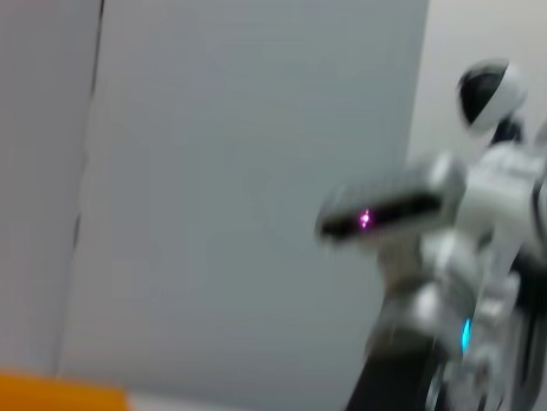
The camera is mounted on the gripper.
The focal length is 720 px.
**Measure the straight-line distance from the point at (322,12) to the point at (325,320). (Unit: cm)**
37.9

**Check: the point at (322,12) nearer than 40 centimeters to camera? True or false?**
false

**Could you tell me how far apart the point at (335,151) and the point at (523,44) really are, in cm?**
192.7

**how far between the point at (436,39) and the point at (70,379)
(Unit: cm)**
206.1

